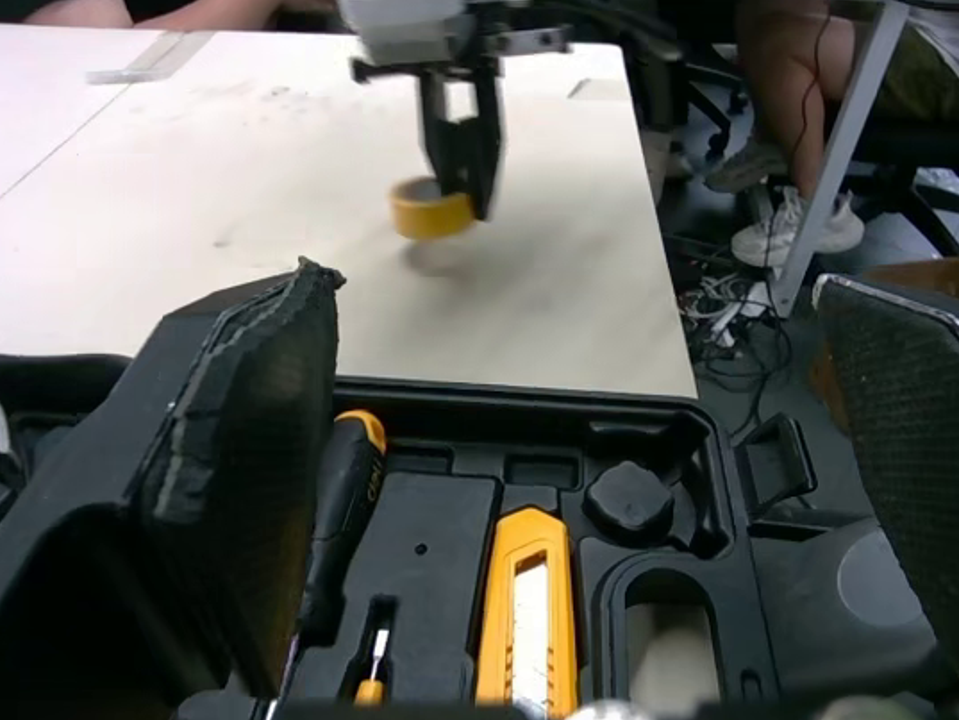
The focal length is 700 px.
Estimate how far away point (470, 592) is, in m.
0.207
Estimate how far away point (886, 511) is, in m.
0.083
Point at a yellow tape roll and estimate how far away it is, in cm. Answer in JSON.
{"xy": [424, 215], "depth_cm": 35.1}
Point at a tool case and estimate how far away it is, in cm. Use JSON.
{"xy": [131, 590], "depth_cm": 5.8}
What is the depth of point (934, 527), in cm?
7.4
